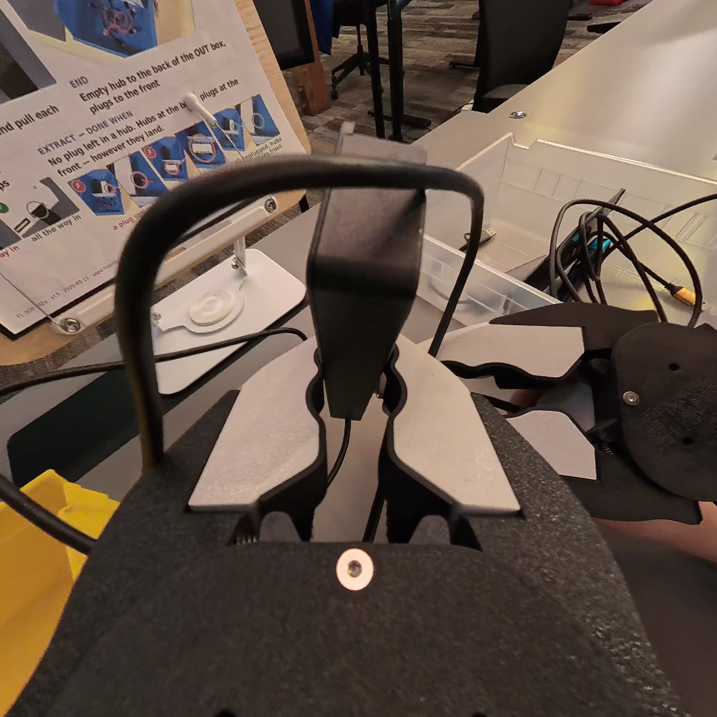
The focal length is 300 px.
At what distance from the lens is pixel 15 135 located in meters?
0.196

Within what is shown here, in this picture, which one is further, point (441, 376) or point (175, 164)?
point (175, 164)

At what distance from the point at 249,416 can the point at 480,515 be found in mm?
62

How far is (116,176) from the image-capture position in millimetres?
229

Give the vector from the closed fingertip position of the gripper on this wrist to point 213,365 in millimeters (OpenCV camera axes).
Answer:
(-174, 16, 220)

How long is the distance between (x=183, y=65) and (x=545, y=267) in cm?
34.3

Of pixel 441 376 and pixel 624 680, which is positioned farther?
pixel 441 376

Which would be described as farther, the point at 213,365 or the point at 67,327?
the point at 213,365

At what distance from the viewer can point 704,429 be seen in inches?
4.61

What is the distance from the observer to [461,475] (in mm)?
69

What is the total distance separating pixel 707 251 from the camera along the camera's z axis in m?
0.296

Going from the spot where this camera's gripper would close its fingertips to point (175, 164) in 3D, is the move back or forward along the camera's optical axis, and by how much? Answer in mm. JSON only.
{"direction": "forward", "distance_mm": 102}

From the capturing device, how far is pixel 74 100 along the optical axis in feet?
0.674

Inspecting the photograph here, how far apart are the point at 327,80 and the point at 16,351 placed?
3.785m

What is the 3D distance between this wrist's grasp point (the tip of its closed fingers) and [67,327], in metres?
0.240

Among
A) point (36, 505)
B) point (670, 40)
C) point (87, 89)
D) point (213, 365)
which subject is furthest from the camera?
point (670, 40)

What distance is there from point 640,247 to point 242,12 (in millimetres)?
453

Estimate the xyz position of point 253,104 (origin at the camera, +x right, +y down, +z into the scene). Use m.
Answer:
(-0.092, -0.223, 0.264)

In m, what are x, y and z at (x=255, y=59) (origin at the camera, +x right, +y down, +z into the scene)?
(-0.087, -0.254, 0.255)

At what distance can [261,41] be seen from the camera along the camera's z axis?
0.835 feet

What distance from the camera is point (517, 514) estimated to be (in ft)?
0.203

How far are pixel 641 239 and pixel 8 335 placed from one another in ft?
1.979

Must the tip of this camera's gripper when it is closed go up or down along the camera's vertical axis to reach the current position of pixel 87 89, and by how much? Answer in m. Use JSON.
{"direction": "up", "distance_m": 0.177}

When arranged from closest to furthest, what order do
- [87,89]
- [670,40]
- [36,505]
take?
[36,505], [87,89], [670,40]

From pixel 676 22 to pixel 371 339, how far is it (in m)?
1.421

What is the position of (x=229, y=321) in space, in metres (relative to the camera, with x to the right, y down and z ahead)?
(-0.169, -0.049, 0.395)

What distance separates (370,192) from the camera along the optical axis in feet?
0.202
